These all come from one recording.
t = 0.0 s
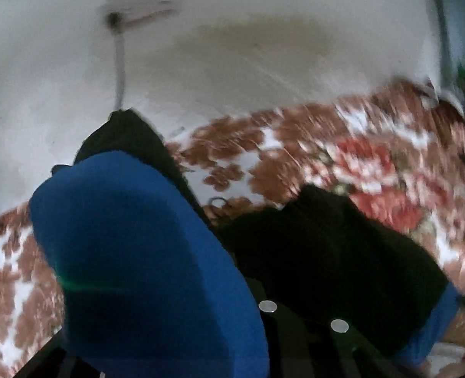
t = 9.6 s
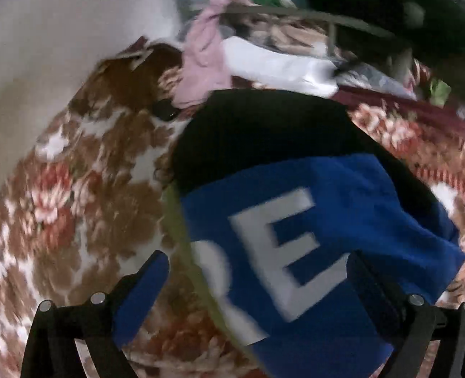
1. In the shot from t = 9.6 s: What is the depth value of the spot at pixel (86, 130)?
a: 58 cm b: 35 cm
a: 58 cm
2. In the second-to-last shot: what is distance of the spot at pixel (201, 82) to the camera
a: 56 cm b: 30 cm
a: 56 cm
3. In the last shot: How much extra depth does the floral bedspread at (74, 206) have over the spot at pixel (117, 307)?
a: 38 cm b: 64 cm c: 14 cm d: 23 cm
a: 38 cm
